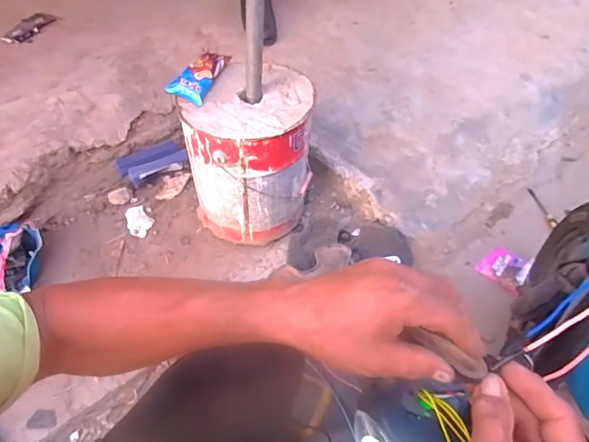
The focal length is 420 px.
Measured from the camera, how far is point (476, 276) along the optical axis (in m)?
1.024

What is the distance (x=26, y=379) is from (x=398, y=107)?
1147 millimetres

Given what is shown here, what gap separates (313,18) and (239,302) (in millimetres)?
1373

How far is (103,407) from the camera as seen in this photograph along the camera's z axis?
85.2 centimetres

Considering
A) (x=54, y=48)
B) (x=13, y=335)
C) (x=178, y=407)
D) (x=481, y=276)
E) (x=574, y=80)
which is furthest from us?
(x=574, y=80)

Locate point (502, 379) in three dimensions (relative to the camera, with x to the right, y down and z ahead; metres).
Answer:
(0.149, 0.115, 0.319)

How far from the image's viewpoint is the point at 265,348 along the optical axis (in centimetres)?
65.0

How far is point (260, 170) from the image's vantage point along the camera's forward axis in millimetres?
865

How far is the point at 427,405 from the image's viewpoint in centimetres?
40.4

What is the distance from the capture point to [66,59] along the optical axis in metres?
1.302

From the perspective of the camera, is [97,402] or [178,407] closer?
[178,407]

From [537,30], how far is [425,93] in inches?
23.29

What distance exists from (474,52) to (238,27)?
31.08 inches

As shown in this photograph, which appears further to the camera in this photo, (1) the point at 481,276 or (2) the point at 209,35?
(2) the point at 209,35

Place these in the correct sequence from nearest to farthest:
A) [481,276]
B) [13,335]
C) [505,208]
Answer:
1. [13,335]
2. [481,276]
3. [505,208]

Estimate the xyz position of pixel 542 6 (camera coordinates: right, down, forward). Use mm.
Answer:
(885, -772, 1598)

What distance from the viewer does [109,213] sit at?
116.0 cm

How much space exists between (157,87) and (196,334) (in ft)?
3.640

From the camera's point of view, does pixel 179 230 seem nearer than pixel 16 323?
No

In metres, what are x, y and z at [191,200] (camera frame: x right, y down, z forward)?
(-0.295, -0.058, 1.187)

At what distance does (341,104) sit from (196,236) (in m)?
0.577

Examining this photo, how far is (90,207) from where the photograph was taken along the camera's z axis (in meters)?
1.180

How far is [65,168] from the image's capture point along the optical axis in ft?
3.839
